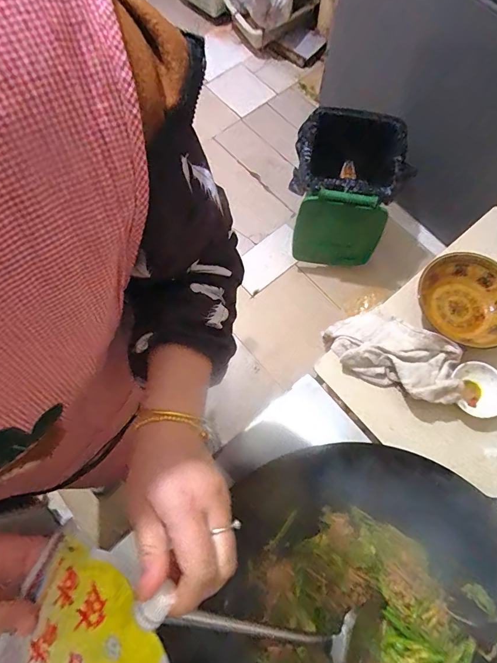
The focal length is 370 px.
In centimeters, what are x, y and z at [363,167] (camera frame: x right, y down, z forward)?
(39.8, -56.8, 129.6)

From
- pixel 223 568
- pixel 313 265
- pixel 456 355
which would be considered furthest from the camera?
pixel 313 265

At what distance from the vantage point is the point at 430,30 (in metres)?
1.086

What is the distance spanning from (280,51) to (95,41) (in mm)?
1846

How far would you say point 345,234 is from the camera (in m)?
1.367

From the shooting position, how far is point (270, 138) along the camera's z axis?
5.453 feet

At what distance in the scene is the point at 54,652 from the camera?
0.259m

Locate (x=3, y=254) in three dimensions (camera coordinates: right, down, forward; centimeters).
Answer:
(-11.7, -3.7, 17.8)

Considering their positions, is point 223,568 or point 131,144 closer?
point 131,144

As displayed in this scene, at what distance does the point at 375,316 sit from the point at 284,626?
561mm

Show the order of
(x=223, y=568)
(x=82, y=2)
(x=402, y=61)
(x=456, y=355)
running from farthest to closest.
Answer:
(x=402, y=61), (x=456, y=355), (x=223, y=568), (x=82, y=2)

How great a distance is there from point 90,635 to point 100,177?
0.289 metres

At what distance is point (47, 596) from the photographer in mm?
294

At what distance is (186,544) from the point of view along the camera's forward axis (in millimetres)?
242

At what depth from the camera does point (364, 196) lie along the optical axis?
1.148m

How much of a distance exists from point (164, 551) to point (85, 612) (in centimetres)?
7.9

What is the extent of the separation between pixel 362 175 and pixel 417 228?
17.01 inches

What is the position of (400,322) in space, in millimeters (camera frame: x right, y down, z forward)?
(303, -19, 748)

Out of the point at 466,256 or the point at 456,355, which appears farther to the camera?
the point at 466,256

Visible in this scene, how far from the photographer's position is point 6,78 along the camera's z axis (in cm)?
15.5

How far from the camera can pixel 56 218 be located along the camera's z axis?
18.6 centimetres

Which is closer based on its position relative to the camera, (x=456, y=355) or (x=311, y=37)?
(x=456, y=355)

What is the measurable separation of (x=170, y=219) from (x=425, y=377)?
551 mm
